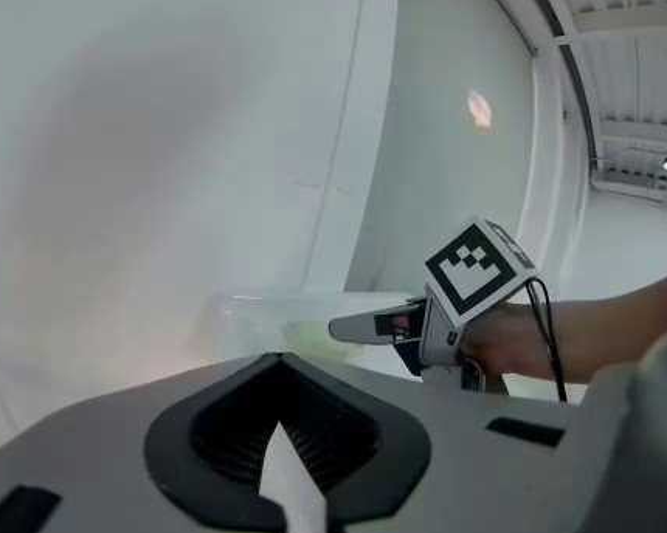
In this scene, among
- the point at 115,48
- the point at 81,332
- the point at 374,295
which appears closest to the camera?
the point at 115,48

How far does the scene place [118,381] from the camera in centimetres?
30.7

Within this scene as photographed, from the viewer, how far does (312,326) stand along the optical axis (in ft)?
1.341

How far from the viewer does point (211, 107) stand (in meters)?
0.255

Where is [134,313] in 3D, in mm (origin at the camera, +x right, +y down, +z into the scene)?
(-312, 88, 290)

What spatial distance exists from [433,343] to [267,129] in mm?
345

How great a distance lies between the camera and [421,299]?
0.216 m

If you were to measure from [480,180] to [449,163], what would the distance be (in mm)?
275

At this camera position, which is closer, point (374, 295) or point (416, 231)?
point (374, 295)

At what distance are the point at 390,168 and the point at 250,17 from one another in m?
0.525

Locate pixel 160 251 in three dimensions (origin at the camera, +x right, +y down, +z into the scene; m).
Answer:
(-0.253, -0.016, 0.285)

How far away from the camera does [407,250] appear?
80.3 centimetres

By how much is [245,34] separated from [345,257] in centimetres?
43.2

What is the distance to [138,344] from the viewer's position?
309 millimetres

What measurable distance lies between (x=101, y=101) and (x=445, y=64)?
1.039 meters

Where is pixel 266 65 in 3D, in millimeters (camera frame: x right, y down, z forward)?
(-88, -308, 271)

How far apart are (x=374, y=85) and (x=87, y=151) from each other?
0.503 m

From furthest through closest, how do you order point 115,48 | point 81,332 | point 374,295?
point 374,295, point 81,332, point 115,48

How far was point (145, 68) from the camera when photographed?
0.597ft

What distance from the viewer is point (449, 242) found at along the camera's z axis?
0.637 ft

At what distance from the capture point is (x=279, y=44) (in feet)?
0.877

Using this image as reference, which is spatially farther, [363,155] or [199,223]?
[363,155]
